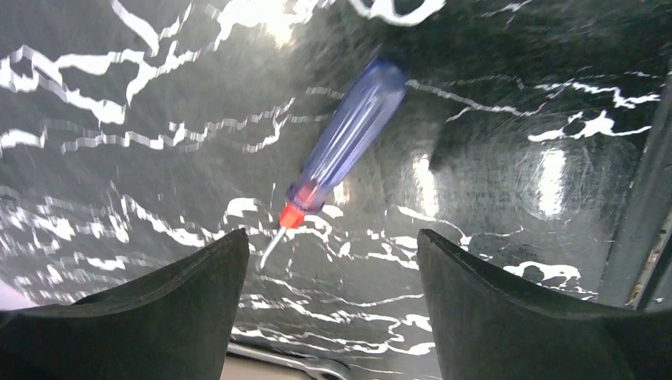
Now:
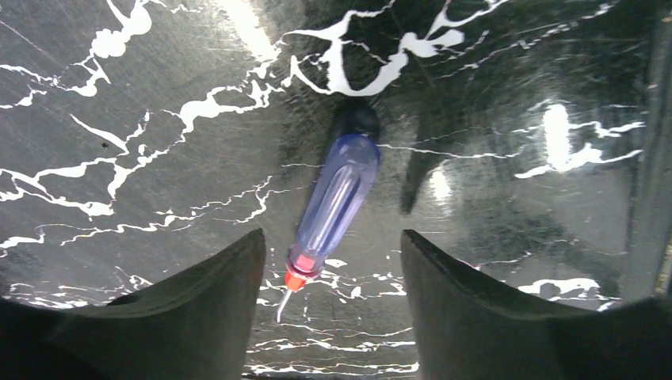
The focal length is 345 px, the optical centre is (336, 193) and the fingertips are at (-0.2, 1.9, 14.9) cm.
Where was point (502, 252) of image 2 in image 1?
[496, 222]
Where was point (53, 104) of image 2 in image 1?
out of view
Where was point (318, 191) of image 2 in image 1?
[337, 119]
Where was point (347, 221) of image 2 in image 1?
[357, 154]
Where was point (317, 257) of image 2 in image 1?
[318, 193]
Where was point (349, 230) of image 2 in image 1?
[355, 170]
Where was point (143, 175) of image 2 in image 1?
[165, 80]
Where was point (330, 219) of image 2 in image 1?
[343, 147]
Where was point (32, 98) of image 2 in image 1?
out of view
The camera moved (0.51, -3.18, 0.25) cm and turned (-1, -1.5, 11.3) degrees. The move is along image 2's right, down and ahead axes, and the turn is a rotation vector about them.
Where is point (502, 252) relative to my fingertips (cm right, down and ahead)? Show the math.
Match in image 1: (496, 222)
Lens distortion: small
With the camera's turn undone = (496, 222) rotated by (1, 1.5, -11.3) degrees = (509, 183)
Disparity in y = 183 - 252 = -69 px
Pixels from centre = 183 - 193 = -10 px
Depth = (focal length * move down - pixels from centre * move ahead) / disparity = (345 * (-3.18) - (-10) * 0.25) / (-69) = (-1097.1 - (-2.5)) / (-69) = -1094.6 / (-69) = 15.9 cm
Right of the camera = (x - centre x) * depth / focal length = (502 - 336) * 15.9 / 345 = 7.7 cm
Down from the camera = (y - centre y) * depth / focal length = (252 - 193) * 15.9 / 345 = 2.7 cm
Offset = (right, down, depth) - fingertips = (7.7, 2.7, 15.9) - (-0.2, 1.9, 14.9) = (7.9, 0.8, 1.0) cm
Between the fingers? no
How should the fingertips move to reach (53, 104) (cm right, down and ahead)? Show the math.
Match in image 1: out of view, so can't triangulate
Depth by eye ≈ 13.7 cm
Right of the camera ≈ -11.4 cm
Down from the camera ≈ -3.6 cm
Offset = (right, down, depth) - fingertips = (-11.4, -3.6, 13.7) - (-0.2, 1.9, 14.9) = (-11.2, -5.5, -1.2) cm
Between the fingers? no
